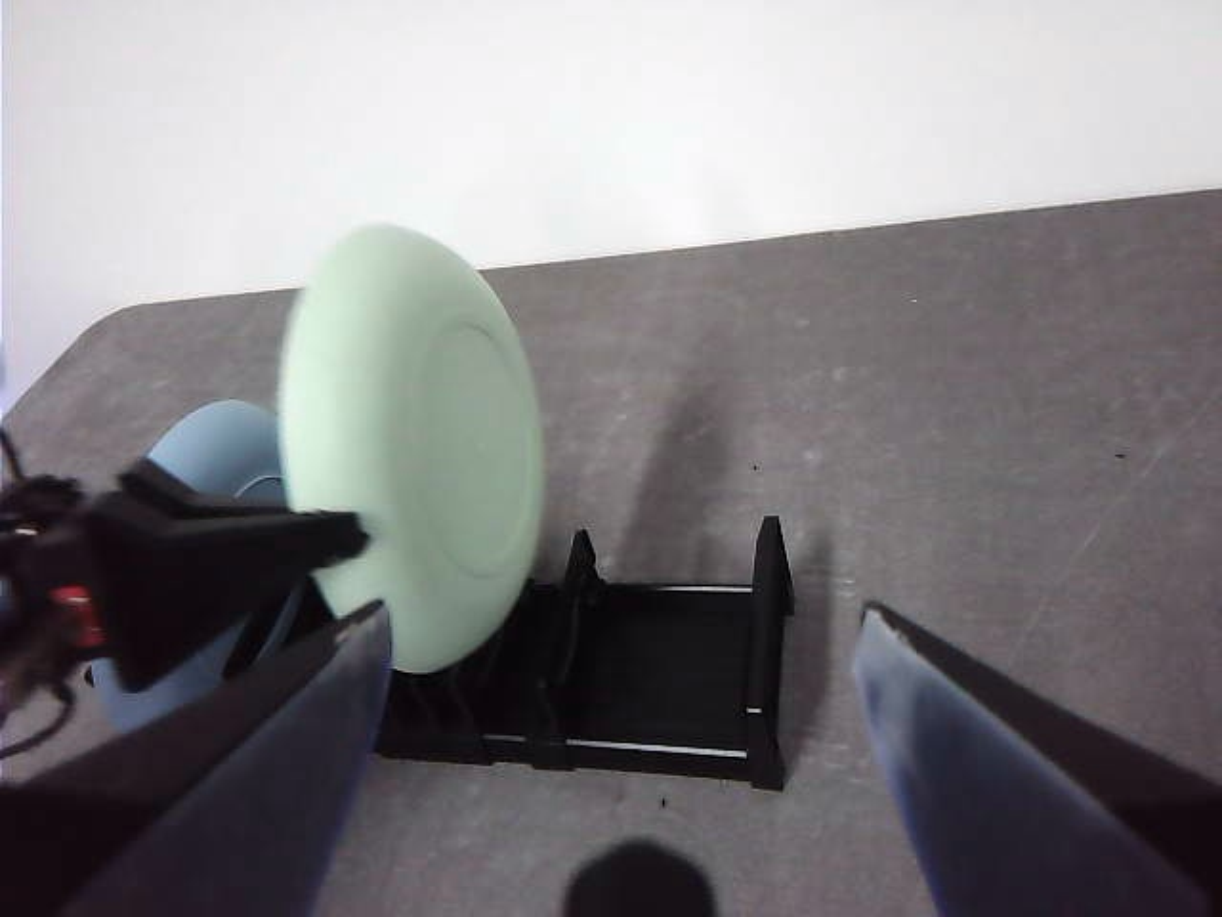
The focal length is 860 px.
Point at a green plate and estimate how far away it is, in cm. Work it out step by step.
Location: (411, 447)
Edge pixels: (383, 223), (439, 669)
Span in pixels = √((439 − 383)² + (669 − 223)²) = 450 px
Actual span ≈ 19.8 cm
Distance = focal length × actual span ÷ span in pixels = 860 × 19.8 ÷ 450 = 37.8 cm
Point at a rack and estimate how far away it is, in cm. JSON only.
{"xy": [671, 688], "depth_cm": 49.4}
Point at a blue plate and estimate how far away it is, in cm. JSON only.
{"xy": [212, 455], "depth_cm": 45.6}
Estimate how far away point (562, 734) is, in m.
0.464
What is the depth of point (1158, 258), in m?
0.656
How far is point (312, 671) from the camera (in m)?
0.102
